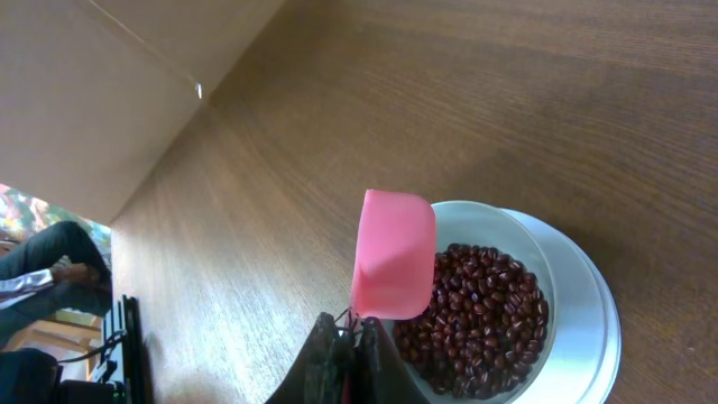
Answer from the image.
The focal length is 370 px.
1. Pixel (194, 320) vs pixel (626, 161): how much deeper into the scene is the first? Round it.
0.22 meters
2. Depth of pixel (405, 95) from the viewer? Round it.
0.43 meters
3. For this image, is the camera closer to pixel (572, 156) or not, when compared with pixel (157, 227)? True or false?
true
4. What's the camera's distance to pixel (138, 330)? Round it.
0.56 meters
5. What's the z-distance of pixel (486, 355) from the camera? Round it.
0.21 meters
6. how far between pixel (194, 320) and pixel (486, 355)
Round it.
0.40 meters
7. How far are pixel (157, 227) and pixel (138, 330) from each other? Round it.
0.21 meters
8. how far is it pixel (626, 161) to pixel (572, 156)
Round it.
0.03 meters
